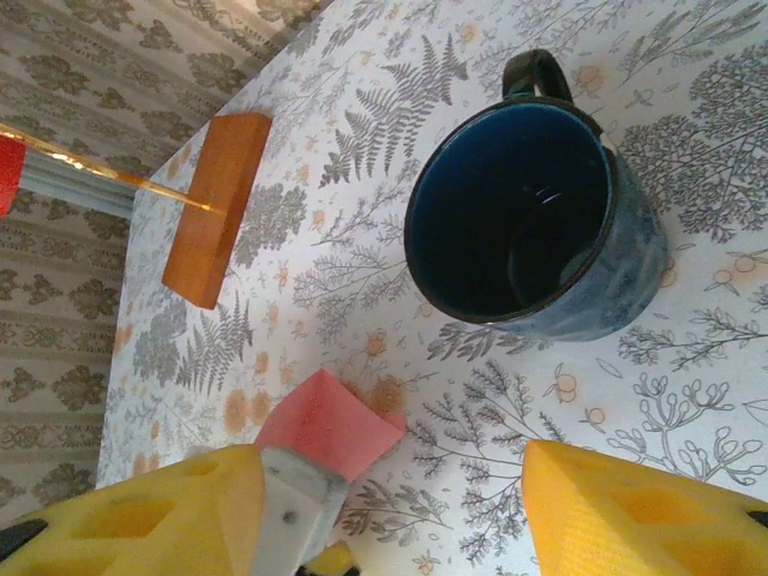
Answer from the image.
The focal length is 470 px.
How long is a straight line from the fingertips to the mug seen at [528, 228]? Answer in centimetres.
=> 18.6
